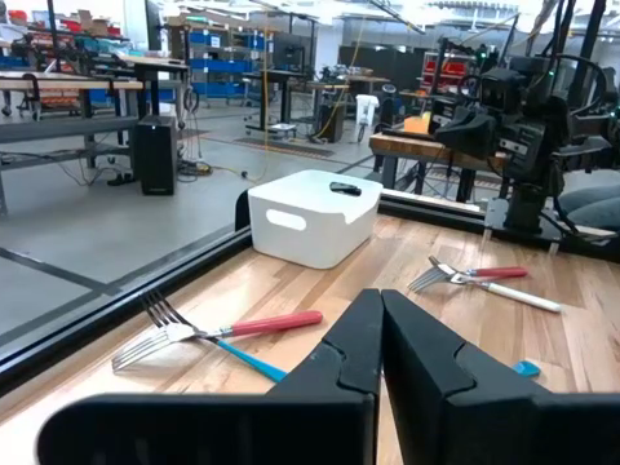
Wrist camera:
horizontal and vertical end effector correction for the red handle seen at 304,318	5.2 cm to the left / 16.8 cm down
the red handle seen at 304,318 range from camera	42.5 cm
